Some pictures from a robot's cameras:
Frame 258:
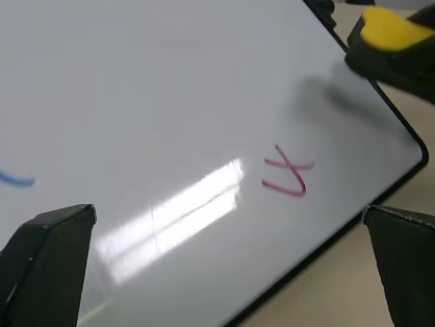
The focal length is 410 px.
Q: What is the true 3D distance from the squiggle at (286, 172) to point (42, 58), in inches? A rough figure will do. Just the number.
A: 5
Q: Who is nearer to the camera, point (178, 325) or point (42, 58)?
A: point (178, 325)
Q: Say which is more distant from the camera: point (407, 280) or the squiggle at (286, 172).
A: squiggle at (286, 172)
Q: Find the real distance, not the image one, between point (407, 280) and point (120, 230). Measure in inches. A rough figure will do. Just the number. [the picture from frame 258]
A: 4
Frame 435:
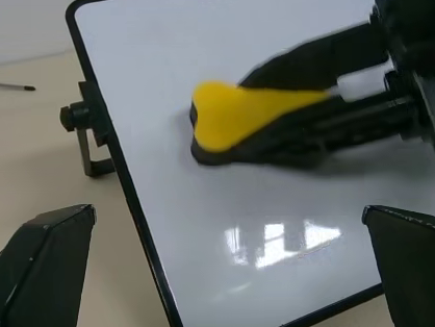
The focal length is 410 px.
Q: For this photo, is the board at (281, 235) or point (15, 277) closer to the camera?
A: point (15, 277)
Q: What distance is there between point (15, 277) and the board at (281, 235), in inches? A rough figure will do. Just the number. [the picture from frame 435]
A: 6
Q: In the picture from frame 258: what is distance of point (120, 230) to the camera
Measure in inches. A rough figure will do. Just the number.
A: 6
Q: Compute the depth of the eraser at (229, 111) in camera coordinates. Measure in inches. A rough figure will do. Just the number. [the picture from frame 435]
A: 8
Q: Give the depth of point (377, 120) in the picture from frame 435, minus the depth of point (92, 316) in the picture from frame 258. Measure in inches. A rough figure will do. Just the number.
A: 1
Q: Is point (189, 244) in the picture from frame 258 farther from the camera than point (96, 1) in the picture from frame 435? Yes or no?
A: No.
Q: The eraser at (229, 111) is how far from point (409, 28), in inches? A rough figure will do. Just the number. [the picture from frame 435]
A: 3
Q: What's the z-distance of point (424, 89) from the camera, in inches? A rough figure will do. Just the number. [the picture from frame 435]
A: 6
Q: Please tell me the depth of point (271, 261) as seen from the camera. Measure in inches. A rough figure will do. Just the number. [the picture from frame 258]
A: 7
